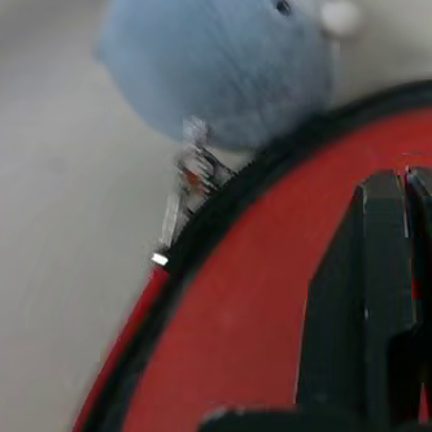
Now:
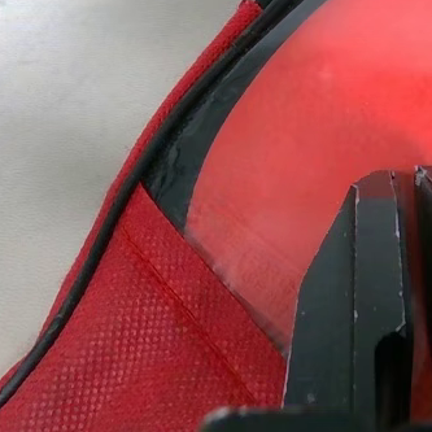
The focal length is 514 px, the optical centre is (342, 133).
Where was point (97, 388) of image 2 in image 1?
out of view
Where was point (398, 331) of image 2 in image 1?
on the gripper
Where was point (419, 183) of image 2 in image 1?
on the gripper
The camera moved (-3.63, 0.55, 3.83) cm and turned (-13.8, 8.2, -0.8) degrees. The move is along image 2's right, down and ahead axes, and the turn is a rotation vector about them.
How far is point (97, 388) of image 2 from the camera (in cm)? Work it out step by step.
In image 1: out of view, so can't triangulate
Depth by eye ≈ 9.0 cm
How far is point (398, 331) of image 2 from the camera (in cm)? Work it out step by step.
In image 1: it moves with the camera, so can't triangulate
Depth by eye ≈ 6.1 cm
